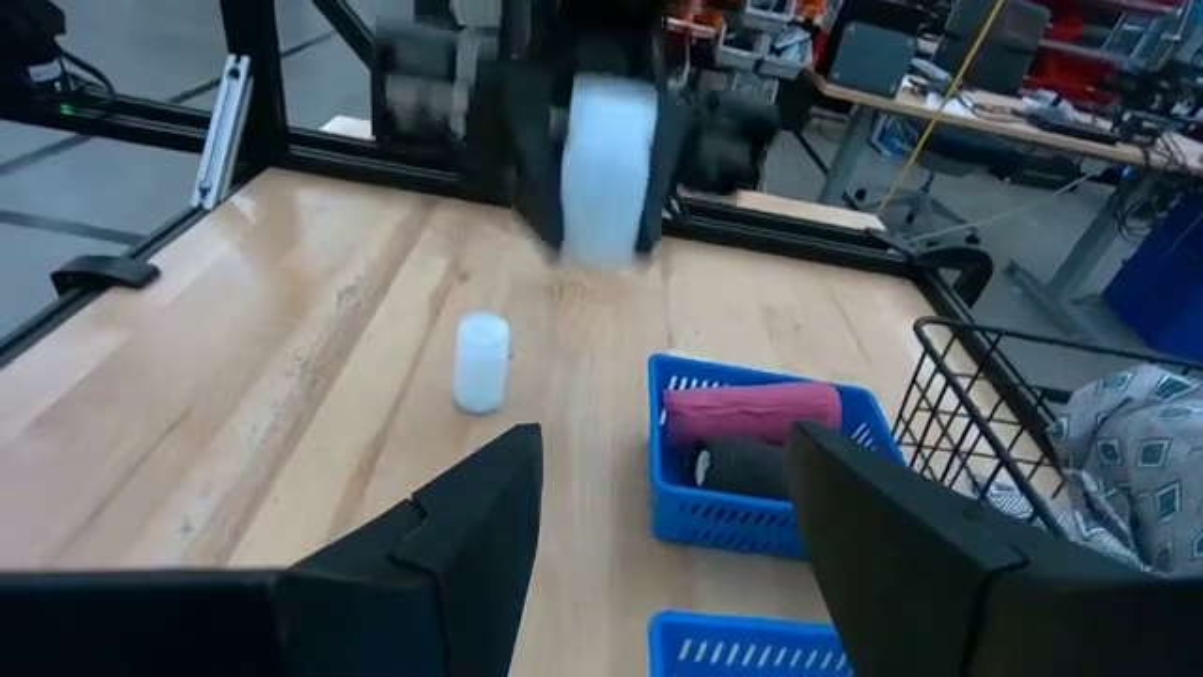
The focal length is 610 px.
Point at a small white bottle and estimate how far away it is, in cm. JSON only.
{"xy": [482, 337], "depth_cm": 38.6}
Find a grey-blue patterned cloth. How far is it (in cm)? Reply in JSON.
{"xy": [1124, 433], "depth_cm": 34.5}
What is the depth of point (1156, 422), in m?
0.33
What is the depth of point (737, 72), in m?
2.09
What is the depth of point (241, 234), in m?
0.53
